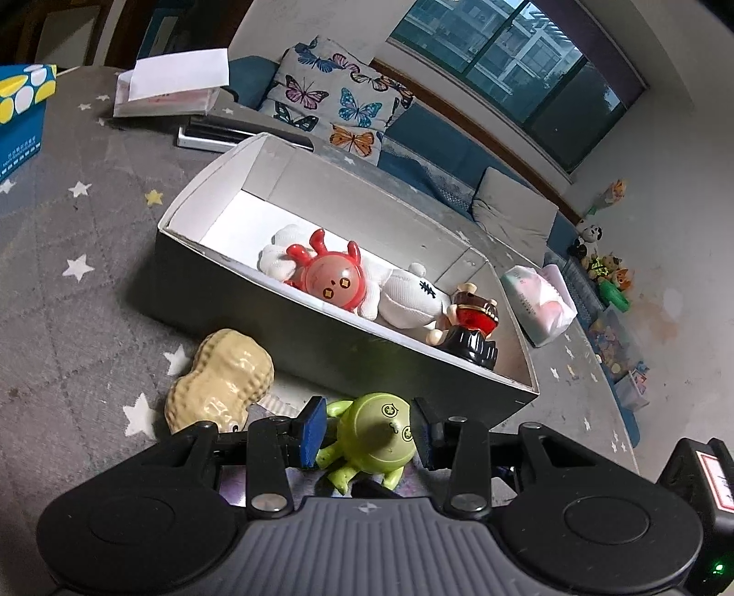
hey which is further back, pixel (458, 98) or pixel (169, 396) pixel (458, 98)
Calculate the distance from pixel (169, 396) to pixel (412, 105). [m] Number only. 1.95
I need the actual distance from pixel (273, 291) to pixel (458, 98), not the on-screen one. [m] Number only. 2.57
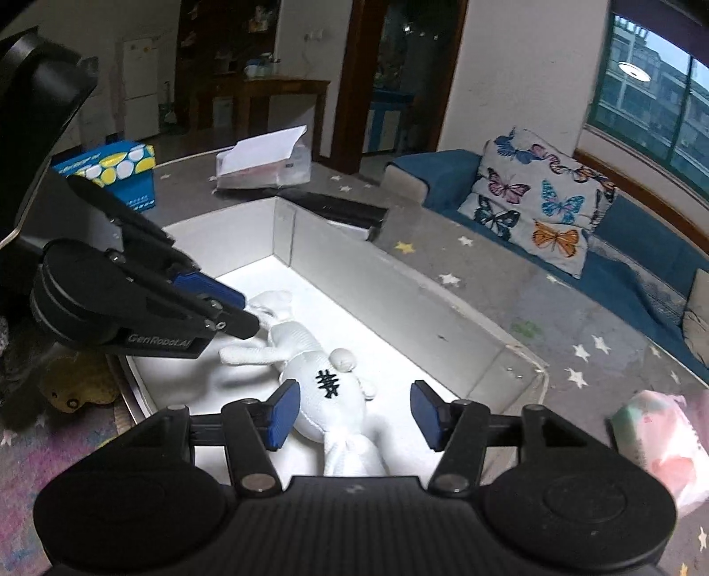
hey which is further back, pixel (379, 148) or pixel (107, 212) pixel (379, 148)
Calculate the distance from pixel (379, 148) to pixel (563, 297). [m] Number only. 3.20
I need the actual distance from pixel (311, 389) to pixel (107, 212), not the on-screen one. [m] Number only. 0.15
